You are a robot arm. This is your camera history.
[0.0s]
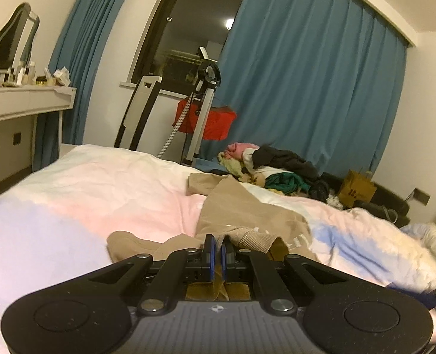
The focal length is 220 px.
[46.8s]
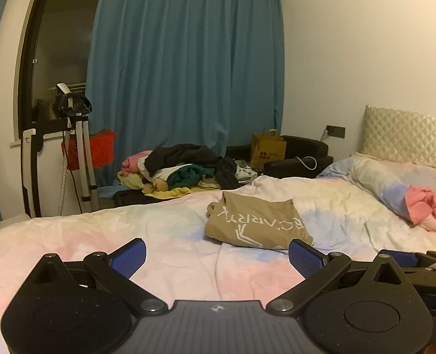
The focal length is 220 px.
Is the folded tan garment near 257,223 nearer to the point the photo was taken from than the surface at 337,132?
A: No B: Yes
B
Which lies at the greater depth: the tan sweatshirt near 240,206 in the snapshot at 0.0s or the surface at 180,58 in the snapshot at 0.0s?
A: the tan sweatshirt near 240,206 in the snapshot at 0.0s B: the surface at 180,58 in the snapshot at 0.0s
B
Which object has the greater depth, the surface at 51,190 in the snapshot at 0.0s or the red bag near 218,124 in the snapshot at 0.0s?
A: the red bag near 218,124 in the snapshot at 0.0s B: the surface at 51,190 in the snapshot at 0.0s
A
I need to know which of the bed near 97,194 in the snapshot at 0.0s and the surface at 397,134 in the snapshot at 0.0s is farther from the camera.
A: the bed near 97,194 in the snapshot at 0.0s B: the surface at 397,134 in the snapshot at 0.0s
B
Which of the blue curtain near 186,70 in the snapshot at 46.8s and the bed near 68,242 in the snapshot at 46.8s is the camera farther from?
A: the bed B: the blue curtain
B
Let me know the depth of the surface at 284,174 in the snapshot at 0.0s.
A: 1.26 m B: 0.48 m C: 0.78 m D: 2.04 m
A
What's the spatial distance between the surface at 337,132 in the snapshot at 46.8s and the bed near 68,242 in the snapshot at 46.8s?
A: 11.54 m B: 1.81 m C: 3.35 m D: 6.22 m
B
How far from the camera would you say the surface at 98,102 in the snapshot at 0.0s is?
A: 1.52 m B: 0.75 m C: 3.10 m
A
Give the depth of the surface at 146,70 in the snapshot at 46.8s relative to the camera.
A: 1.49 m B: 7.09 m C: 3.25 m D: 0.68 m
A
